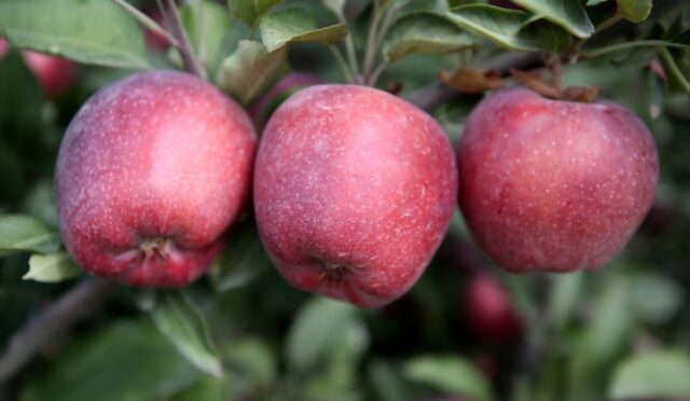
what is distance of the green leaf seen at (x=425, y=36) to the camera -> 18.2 in
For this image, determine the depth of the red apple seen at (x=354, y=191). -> 16.9 in
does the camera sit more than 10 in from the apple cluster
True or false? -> true
